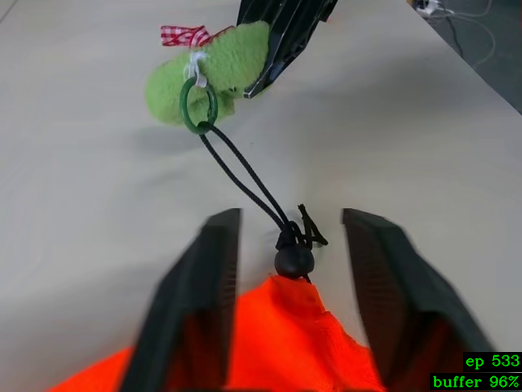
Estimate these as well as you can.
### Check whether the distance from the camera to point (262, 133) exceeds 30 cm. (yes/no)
No.

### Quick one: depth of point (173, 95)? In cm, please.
14.6 cm, roughly.

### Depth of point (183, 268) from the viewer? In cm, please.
Point (183, 268) sits about 7.6 cm away.

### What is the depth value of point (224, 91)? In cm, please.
15.0 cm, roughly.

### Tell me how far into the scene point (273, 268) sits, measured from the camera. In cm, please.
Depth: 14.1 cm.

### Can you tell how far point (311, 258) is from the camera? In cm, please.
Its depth is about 13.8 cm.

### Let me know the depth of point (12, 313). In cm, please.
Close to 12.8 cm.

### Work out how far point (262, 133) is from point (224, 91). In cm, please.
Approximately 4.6 cm.

